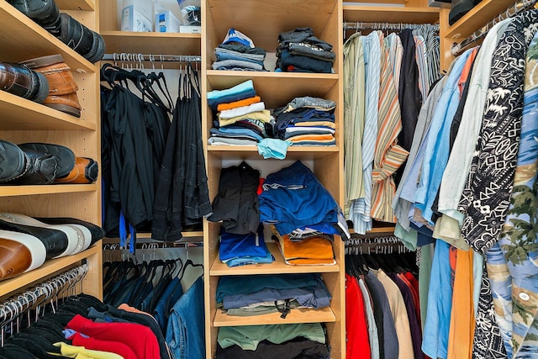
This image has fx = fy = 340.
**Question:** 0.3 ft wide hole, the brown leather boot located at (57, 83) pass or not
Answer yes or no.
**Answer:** No

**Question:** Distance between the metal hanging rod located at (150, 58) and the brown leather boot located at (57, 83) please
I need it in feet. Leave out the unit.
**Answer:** 1.6

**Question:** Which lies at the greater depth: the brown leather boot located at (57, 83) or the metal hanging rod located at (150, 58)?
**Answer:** metal hanging rod

